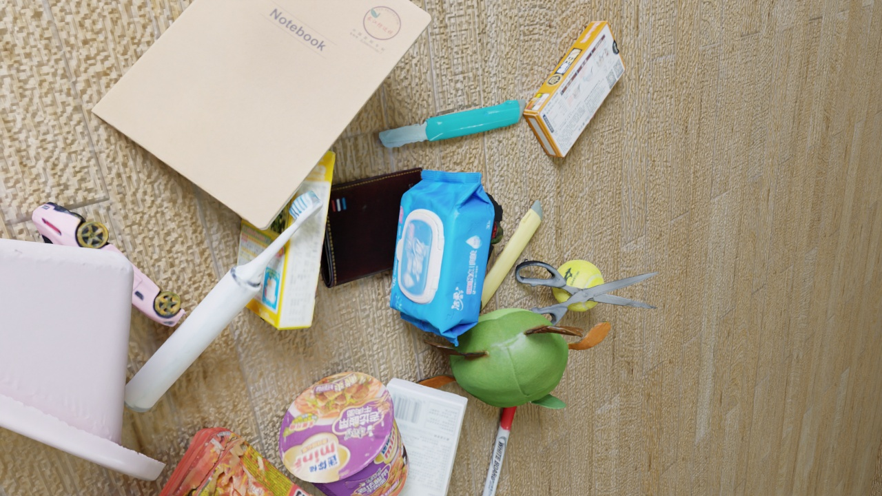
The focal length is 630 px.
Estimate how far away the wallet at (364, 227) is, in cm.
60.6
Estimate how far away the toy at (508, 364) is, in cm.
68.4
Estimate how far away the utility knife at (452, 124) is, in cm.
64.5
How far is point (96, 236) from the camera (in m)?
0.423
